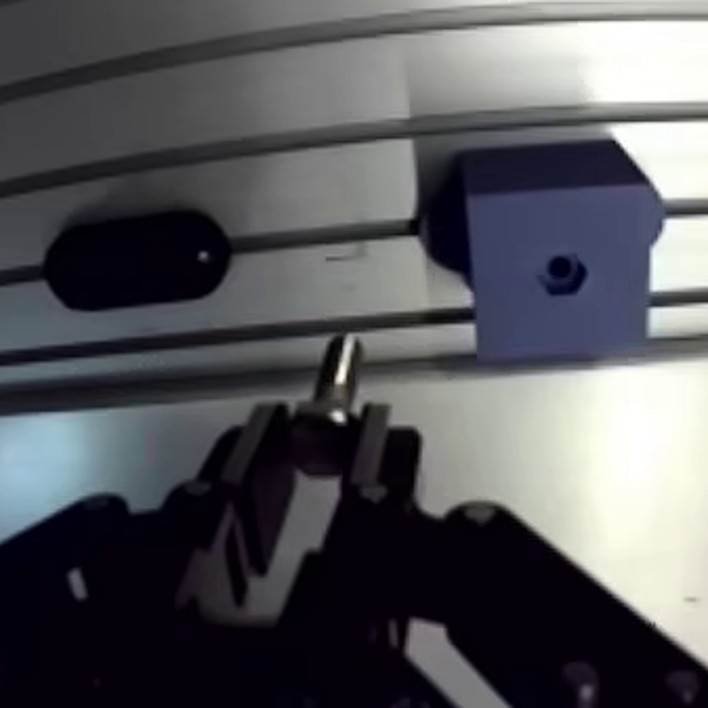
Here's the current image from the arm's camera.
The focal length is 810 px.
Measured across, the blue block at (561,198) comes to 3 inches.
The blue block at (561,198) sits 12 inches from the camera.
